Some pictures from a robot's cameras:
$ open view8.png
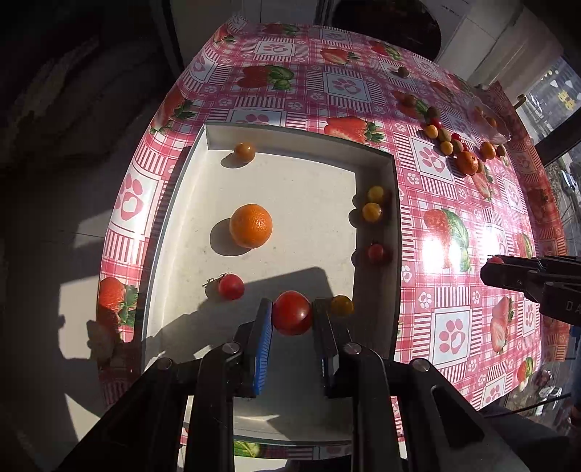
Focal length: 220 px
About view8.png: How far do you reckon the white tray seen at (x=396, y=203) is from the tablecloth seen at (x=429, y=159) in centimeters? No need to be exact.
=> 14
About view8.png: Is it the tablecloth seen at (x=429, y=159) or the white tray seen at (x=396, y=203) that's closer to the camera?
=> white tray
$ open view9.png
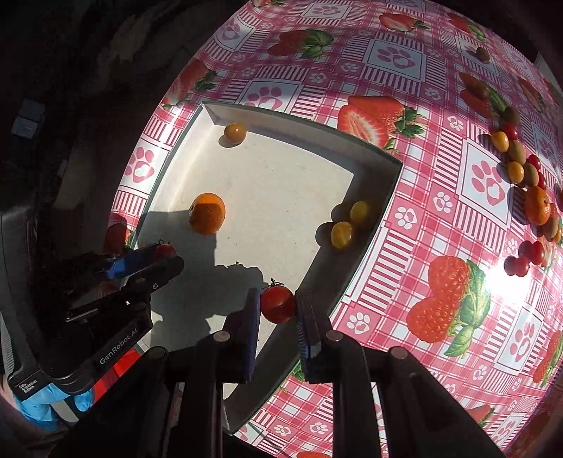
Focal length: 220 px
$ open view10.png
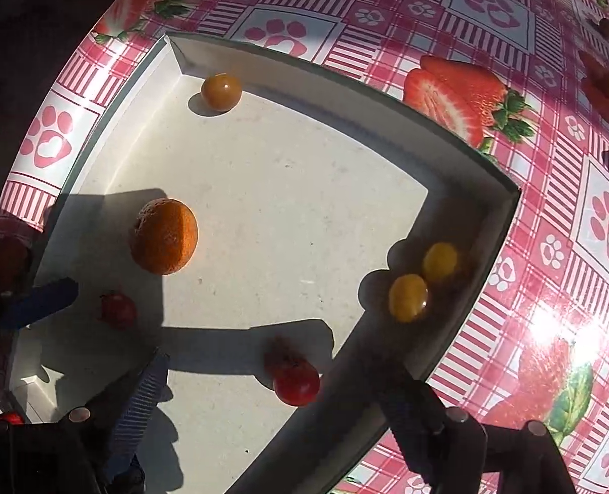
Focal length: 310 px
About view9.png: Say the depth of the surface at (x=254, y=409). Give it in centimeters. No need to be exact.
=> 17
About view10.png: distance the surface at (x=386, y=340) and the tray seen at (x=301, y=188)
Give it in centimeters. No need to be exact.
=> 9
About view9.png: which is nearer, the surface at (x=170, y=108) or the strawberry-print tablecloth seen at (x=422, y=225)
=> strawberry-print tablecloth seen at (x=422, y=225)
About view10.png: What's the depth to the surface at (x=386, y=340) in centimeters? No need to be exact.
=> 14
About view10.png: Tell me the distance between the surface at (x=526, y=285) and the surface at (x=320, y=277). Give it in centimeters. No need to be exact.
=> 12
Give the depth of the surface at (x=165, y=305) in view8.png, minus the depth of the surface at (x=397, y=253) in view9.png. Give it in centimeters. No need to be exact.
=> 3
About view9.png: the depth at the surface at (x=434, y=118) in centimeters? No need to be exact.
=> 15
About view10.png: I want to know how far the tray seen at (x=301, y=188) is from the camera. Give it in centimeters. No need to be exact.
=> 16
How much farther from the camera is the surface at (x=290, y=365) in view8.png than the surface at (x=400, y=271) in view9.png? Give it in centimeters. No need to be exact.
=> 3
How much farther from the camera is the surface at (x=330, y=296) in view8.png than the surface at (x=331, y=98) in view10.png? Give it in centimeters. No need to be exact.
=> 6
